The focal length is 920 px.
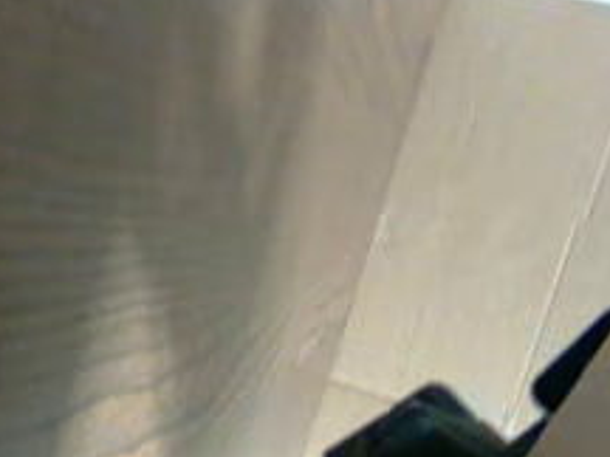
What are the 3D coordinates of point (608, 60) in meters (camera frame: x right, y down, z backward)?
(0.251, -0.143, -0.877)

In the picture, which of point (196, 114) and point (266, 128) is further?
point (266, 128)

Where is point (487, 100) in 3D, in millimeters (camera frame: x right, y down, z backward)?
(154, -113, -883)

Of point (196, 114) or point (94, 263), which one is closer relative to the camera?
point (94, 263)

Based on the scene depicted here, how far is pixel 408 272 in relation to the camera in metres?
0.895

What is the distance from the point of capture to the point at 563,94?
2.888 feet

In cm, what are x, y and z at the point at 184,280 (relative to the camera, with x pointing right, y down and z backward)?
(-4.7, 2.0, -35.8)

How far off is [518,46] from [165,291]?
617 mm

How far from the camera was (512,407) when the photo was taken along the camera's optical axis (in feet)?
2.944

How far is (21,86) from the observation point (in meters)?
0.189

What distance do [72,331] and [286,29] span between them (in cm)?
18.8

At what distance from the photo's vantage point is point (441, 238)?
89.1 centimetres

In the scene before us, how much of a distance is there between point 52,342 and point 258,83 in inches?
6.58

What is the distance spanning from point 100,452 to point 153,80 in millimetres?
135

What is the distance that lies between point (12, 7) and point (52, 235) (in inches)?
2.65

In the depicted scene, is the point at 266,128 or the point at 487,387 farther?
the point at 487,387

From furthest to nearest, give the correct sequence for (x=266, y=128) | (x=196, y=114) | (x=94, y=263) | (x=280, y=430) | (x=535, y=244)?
(x=535, y=244) > (x=280, y=430) > (x=266, y=128) > (x=196, y=114) > (x=94, y=263)

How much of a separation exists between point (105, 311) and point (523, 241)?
655 mm

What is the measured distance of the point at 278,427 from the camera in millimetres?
706

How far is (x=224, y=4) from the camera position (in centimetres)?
30.8

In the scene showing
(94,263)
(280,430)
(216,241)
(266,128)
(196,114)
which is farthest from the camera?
(280,430)

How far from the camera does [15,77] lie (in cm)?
18.5

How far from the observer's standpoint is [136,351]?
0.323 metres
